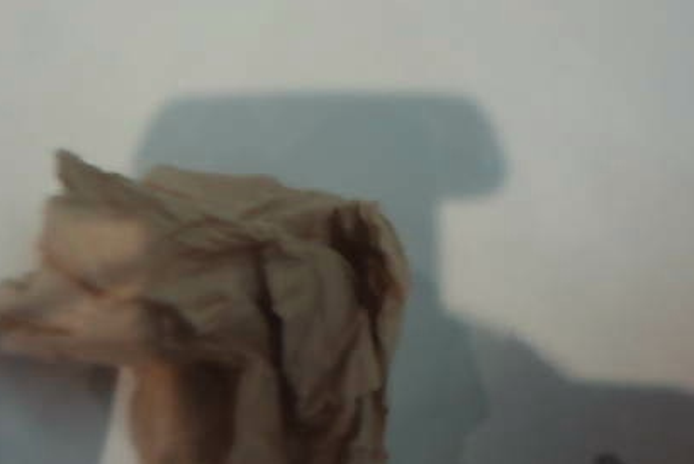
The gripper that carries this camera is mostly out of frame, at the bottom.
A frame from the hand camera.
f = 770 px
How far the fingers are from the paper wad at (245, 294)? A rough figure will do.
0.04 metres
